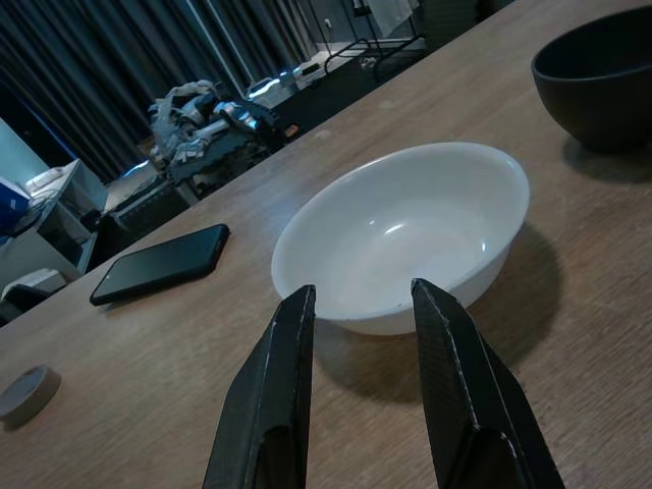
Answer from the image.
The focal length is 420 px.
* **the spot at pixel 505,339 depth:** 8.3 in
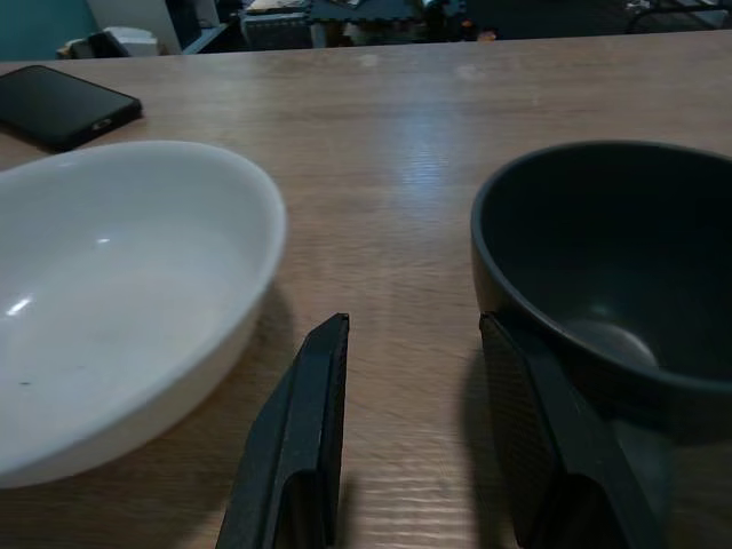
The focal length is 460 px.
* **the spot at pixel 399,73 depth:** 14.2 in
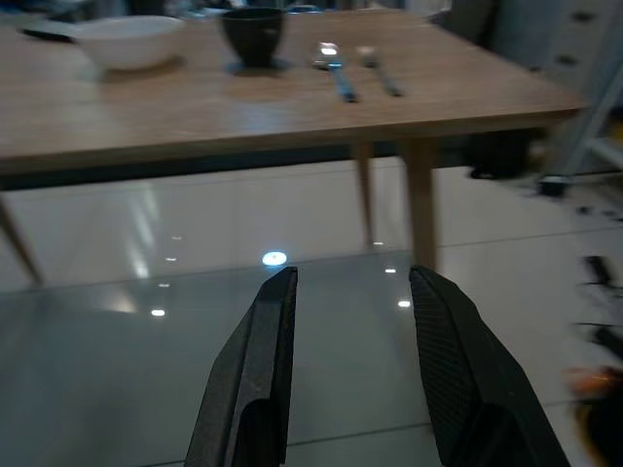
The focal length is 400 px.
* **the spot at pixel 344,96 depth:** 16.8 in
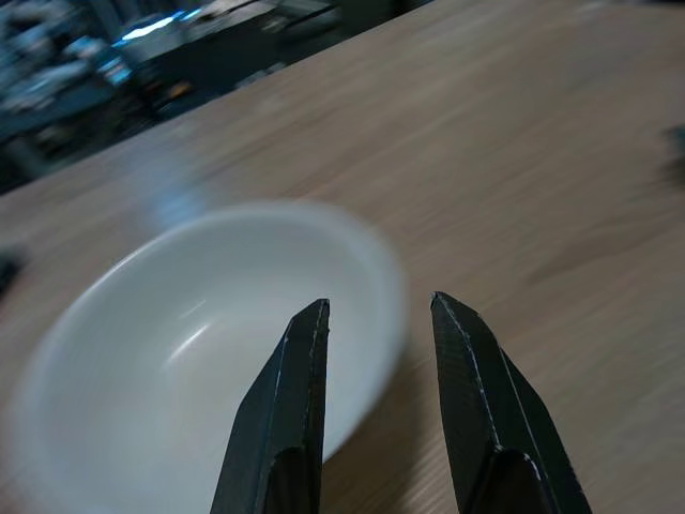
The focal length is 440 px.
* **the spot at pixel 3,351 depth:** 11.8 in
